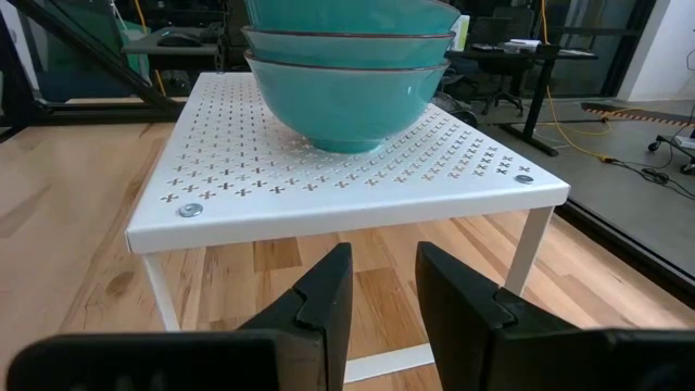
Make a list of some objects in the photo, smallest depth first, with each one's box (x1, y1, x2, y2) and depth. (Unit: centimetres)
1. teal bowl: [241, 26, 455, 68]; 15.7 cm
2. teal bowl: [244, 51, 448, 153]; 17.7 cm
3. black desk: [122, 27, 217, 71]; 101.0 cm
4. black office chair: [478, 7, 534, 117]; 290.2 cm

